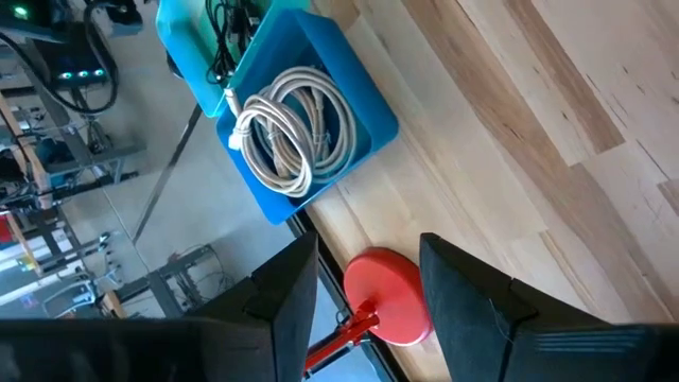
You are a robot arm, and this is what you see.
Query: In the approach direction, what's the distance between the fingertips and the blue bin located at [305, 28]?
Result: About 11.8 in
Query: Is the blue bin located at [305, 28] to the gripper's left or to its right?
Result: Left
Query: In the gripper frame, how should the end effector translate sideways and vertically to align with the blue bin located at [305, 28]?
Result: 2.0 in left / 3.8 in up
